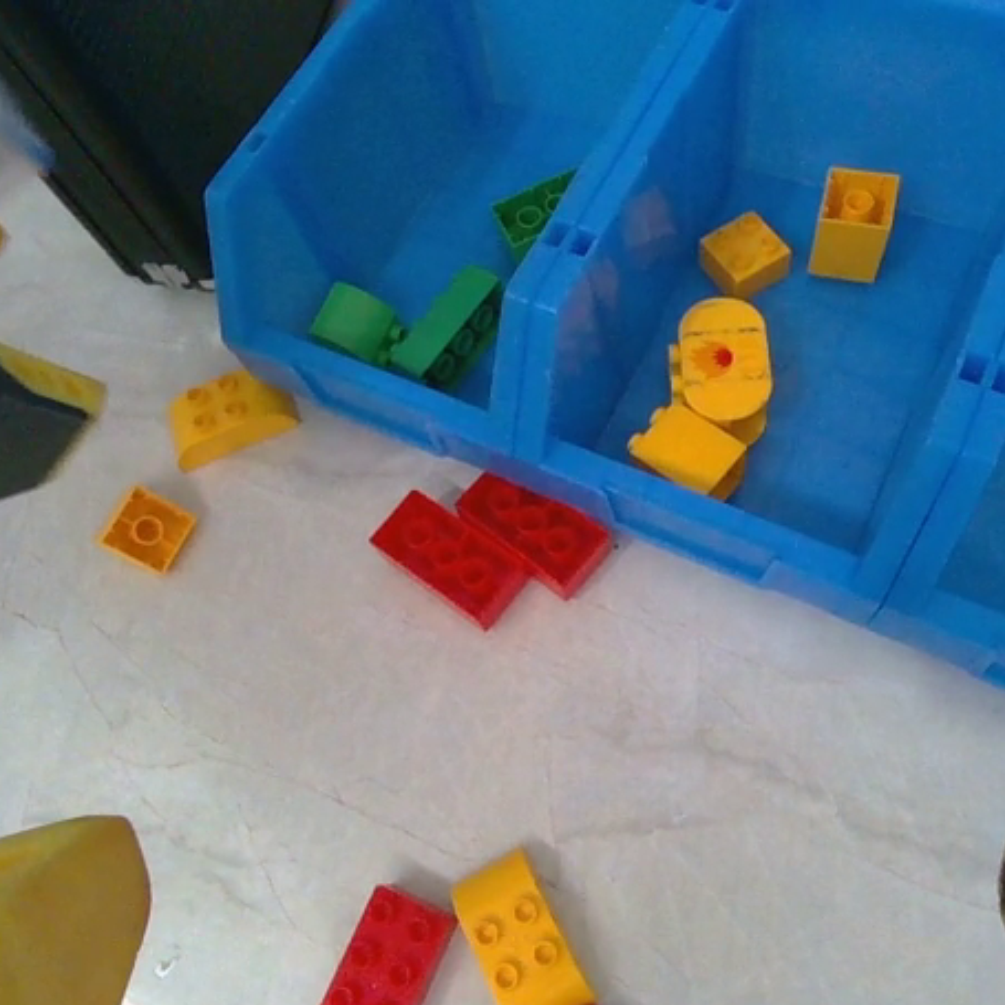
Would a robot be mistaken if it reported that the yellow-orange lego seen at (230, 414) appears left of the small yellow lego seen at (747, 259) in the camera image?
a. yes b. no

b.

If you're looking at the small yellow lego seen at (747, 259) in the image and want to look at the yellow-orange lego seen at (230, 414) next, which way do you shift your gaze, left or right?
a. right b. left

b.

